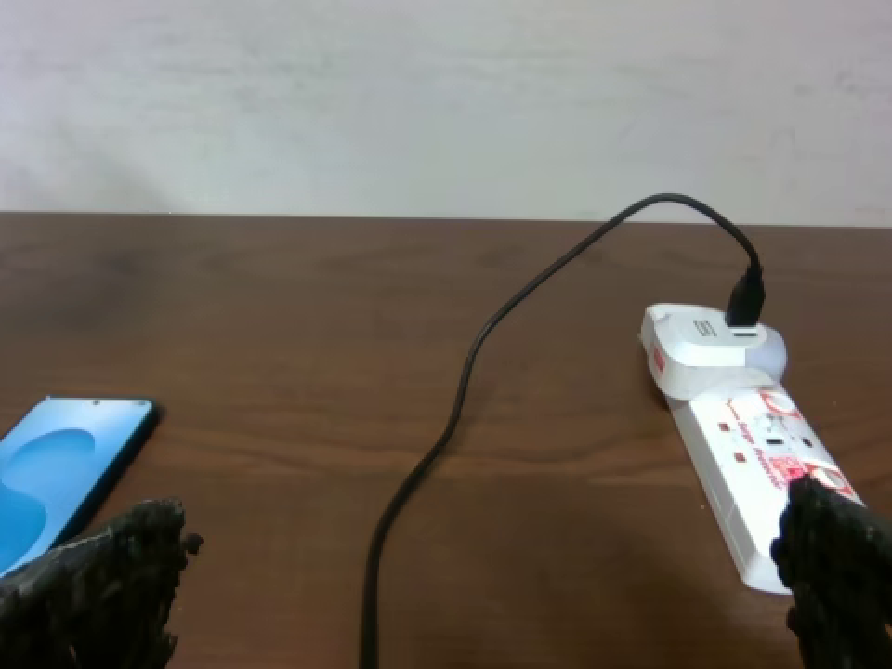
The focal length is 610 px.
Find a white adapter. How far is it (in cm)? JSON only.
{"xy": [718, 365], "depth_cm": 32.3}
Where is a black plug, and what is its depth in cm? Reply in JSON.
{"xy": [747, 298], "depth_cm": 33.0}
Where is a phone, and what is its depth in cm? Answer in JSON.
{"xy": [19, 504], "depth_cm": 29.0}
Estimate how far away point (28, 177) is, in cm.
59.6
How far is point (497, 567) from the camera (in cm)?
27.3
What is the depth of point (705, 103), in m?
0.540
